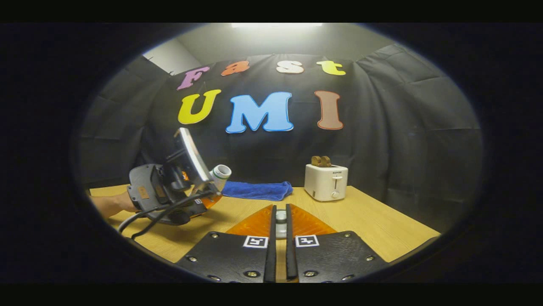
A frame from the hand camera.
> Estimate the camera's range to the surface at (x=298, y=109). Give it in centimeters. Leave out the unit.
60.6
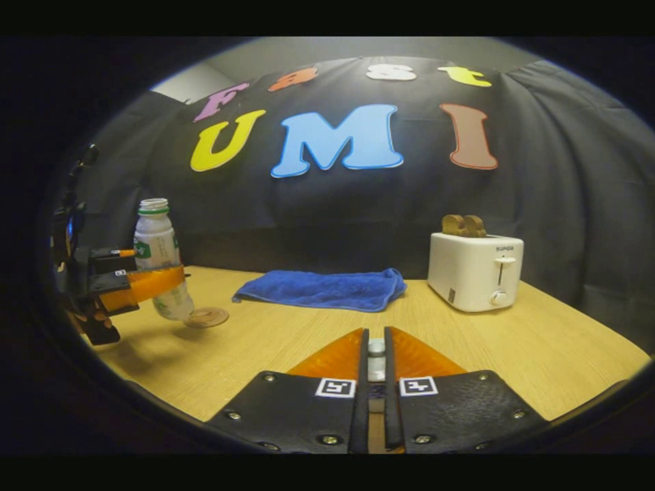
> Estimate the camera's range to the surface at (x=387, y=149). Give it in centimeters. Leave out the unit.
45.7
